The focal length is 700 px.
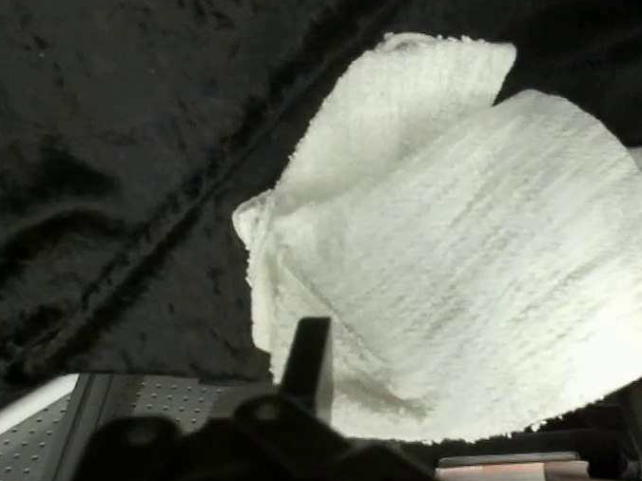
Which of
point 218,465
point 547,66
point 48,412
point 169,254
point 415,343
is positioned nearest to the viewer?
point 218,465

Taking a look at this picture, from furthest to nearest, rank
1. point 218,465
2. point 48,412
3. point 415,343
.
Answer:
point 48,412, point 415,343, point 218,465

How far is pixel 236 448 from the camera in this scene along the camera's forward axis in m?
0.112

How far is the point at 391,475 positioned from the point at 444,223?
0.122 meters

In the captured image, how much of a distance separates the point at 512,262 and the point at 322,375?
92mm

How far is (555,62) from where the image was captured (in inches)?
9.33

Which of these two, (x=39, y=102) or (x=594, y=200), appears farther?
(x=39, y=102)

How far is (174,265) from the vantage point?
0.283 m

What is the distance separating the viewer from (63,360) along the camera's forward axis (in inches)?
11.92

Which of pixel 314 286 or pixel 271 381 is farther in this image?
pixel 271 381

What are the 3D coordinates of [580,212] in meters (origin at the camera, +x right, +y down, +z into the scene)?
(0.079, -0.009, 0.205)

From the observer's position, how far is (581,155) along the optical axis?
0.683 ft

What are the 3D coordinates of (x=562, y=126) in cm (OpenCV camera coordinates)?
(7.5, -3.5, 21.1)

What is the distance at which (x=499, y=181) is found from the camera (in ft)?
0.672

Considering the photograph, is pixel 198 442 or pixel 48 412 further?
pixel 48 412

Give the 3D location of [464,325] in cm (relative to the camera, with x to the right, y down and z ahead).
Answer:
(4.3, 2.5, 20.3)

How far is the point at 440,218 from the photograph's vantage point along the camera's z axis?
20.4cm

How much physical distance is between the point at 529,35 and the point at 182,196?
0.456 feet

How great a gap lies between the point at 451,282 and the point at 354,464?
4.58 inches

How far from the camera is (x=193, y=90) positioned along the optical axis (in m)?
0.252

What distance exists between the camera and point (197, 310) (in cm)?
29.0

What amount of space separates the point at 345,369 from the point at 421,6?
0.405ft

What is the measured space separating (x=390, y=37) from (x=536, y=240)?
0.271ft
